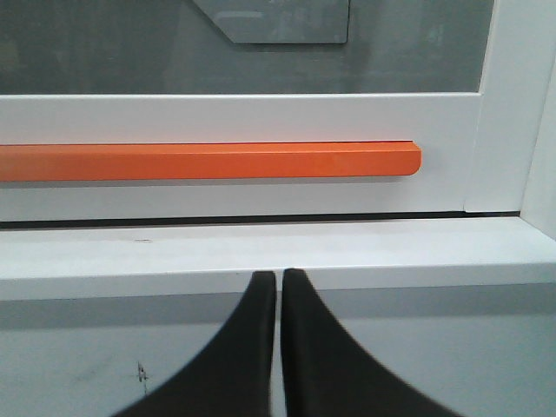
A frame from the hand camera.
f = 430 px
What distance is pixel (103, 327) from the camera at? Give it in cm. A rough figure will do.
34 centimetres
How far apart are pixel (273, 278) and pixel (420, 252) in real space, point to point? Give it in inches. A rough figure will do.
10 inches
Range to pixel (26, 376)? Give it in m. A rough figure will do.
0.35 metres
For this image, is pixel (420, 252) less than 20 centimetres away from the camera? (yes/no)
No
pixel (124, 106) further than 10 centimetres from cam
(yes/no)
Yes
